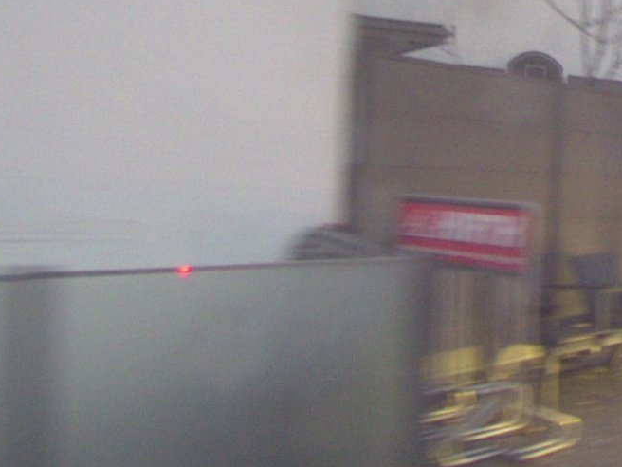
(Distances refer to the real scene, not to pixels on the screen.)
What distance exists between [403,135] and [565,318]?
1650 millimetres

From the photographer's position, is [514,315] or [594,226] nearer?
[514,315]

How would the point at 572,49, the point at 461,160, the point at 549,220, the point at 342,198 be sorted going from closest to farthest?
1. the point at 342,198
2. the point at 461,160
3. the point at 549,220
4. the point at 572,49

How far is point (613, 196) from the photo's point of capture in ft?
22.3

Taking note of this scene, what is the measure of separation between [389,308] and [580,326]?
1.96 metres

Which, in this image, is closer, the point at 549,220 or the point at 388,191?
the point at 388,191

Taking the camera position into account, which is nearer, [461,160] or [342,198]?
[342,198]

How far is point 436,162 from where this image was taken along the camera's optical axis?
561 centimetres

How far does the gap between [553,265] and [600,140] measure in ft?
3.30

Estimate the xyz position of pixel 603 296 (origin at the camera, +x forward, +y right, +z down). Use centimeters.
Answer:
(569, 181, 39)

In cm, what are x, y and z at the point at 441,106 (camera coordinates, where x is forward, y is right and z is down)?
(562, 78, -73)

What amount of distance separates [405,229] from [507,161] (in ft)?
3.94

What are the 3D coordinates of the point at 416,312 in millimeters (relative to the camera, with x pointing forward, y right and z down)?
(5525, 617, 445)

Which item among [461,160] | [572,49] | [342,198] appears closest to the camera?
[342,198]

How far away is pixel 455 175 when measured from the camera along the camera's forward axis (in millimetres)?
5701

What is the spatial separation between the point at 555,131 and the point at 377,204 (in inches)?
66.9

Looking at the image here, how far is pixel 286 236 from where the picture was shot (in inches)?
201

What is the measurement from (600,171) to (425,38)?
4.86 m

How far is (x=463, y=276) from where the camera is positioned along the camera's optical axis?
4761 millimetres

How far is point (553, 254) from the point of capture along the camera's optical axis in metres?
6.37

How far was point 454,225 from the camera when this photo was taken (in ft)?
15.9

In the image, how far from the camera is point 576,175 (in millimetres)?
6505

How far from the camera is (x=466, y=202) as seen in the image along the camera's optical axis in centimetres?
481
